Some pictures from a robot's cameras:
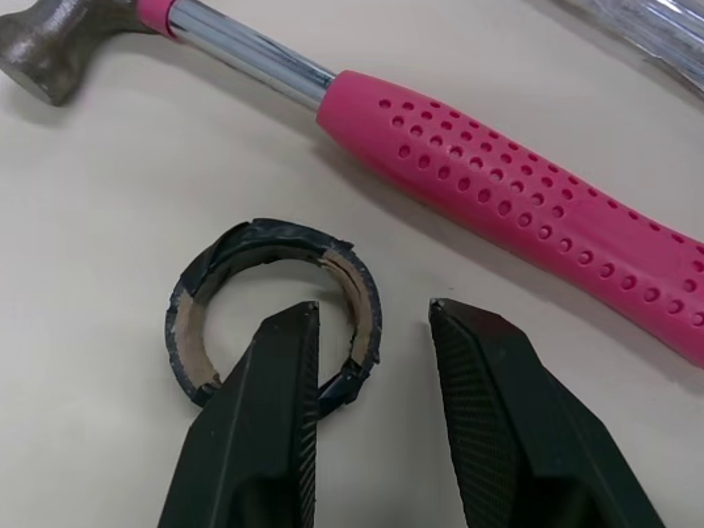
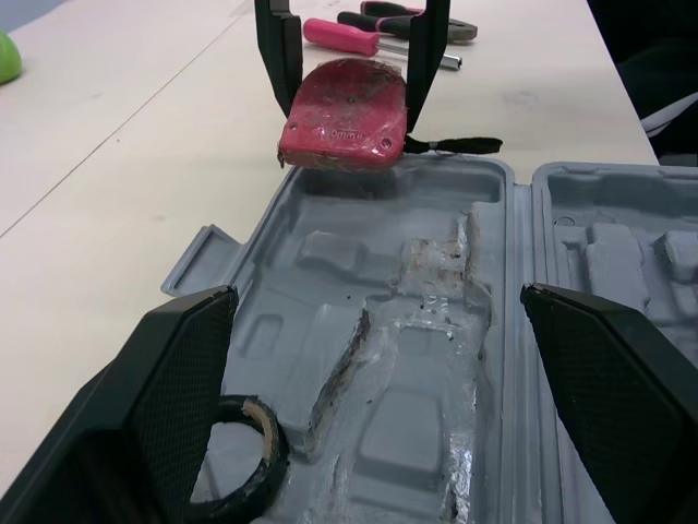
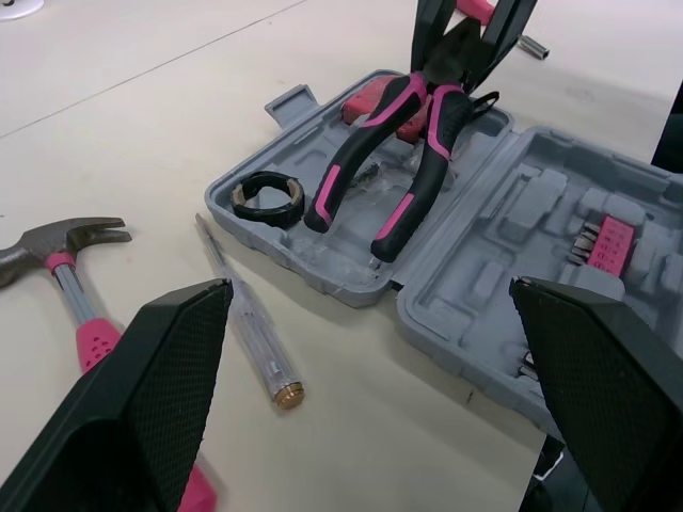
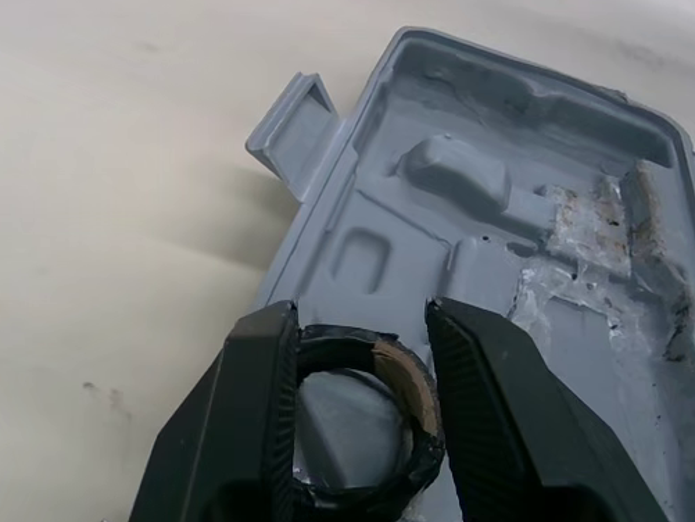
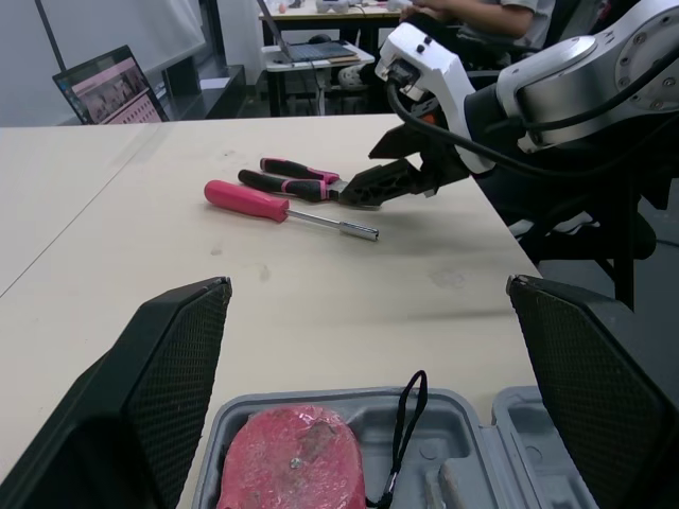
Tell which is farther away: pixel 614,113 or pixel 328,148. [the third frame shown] Pixel 614,113.
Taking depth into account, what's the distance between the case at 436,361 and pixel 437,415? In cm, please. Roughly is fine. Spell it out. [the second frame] Two centimetres.
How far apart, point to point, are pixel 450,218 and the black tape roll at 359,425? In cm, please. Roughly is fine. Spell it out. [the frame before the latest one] Eight centimetres.
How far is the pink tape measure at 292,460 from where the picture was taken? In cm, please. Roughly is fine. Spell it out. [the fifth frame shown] Nineteen centimetres.
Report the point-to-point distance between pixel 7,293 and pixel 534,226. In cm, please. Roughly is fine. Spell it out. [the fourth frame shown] Fifteen centimetres.
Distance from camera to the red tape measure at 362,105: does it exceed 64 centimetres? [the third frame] No.
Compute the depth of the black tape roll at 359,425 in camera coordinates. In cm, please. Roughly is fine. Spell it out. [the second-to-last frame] Twelve centimetres.
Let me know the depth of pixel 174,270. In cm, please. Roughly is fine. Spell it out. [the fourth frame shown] Fifteen centimetres.
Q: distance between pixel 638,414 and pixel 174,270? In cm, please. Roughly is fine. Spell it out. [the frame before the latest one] Thirteen centimetres.
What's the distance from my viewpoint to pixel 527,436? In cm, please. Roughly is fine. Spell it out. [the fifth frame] Nineteen centimetres.
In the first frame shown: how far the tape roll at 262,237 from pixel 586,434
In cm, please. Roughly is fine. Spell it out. Seven centimetres.
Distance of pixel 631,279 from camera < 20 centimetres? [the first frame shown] Yes.
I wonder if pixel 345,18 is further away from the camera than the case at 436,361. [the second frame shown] Yes.
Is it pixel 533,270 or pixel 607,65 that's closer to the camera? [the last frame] Pixel 607,65.
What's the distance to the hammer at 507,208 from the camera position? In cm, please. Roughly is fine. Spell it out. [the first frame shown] Eleven centimetres.
